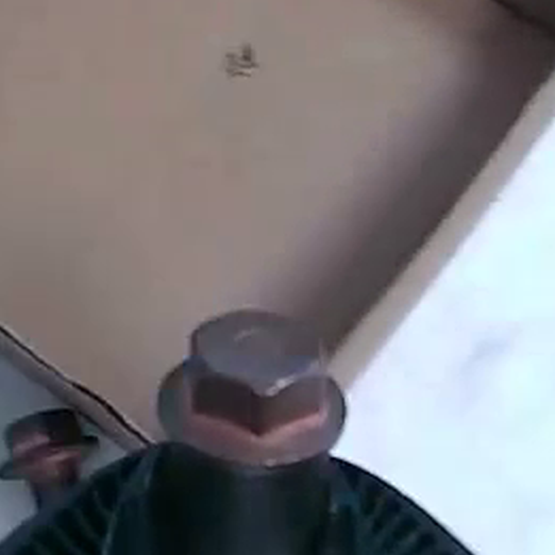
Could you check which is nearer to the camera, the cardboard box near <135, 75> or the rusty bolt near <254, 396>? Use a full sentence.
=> In the comparison between the cardboard box near <135, 75> and the rusty bolt near <254, 396>, the closer to the camera is the rusty bolt.
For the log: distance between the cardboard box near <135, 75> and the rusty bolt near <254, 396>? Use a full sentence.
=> Measured point to point, the cardboard box near <135, 75> and the rusty bolt near <254, 396> are 153 mm apart.
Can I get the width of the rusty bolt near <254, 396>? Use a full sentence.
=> The span of the rusty bolt near <254, 396> from edge to edge is 20 mm.
